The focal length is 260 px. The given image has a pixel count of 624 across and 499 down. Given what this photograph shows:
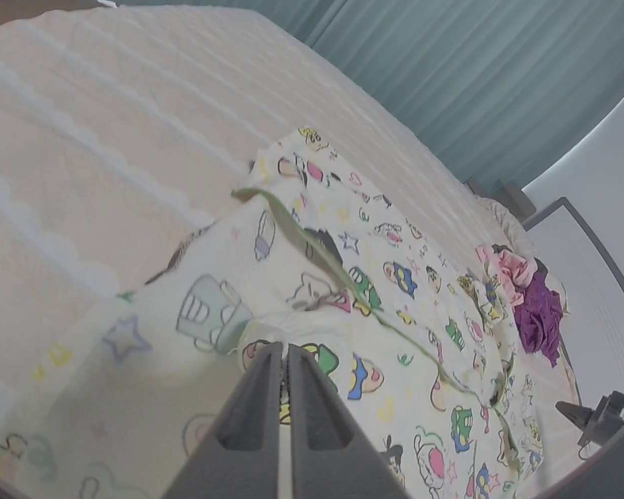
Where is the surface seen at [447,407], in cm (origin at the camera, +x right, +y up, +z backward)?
(14.4, -16.8, -24.0)

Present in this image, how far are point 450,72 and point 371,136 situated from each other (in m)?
1.08

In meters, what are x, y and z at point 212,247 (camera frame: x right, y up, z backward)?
(-0.062, 0.001, -0.155)

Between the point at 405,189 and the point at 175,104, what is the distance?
446mm

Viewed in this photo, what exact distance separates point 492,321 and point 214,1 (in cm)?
177.6

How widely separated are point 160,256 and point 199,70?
0.29 metres

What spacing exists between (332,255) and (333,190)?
0.404 ft

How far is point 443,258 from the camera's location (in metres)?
0.44

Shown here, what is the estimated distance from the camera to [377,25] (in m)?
1.02

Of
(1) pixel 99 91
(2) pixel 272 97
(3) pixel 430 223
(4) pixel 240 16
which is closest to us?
(1) pixel 99 91

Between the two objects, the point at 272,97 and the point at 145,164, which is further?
the point at 272,97

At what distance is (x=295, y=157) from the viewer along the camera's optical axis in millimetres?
302

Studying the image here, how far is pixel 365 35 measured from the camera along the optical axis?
41.77 inches

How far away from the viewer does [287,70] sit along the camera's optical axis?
51.0cm

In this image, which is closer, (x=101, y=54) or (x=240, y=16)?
(x=101, y=54)

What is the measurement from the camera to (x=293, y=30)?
1.08 meters

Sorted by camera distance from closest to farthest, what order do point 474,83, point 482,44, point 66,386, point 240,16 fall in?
point 66,386, point 240,16, point 482,44, point 474,83

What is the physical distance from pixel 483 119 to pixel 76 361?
1.88m

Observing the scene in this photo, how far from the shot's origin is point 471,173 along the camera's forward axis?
64.34 inches

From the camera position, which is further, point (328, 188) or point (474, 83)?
point (474, 83)

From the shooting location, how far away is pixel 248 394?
2.74 inches

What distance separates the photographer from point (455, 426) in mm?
233

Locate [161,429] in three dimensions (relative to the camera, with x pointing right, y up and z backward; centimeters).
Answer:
(-6.6, -8.5, -9.6)
